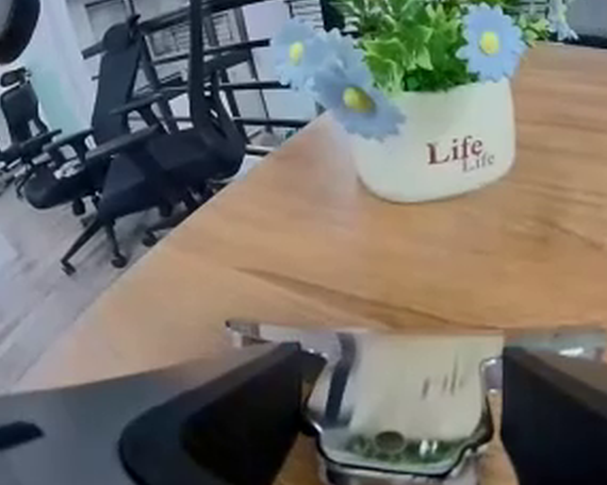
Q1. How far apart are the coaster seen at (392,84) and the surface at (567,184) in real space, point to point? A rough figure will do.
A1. I'd need a view that shows the coaster, and this one doesn't.

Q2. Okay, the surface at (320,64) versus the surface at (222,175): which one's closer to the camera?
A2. the surface at (320,64)

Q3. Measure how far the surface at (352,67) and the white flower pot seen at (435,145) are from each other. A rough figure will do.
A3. roughly 80mm

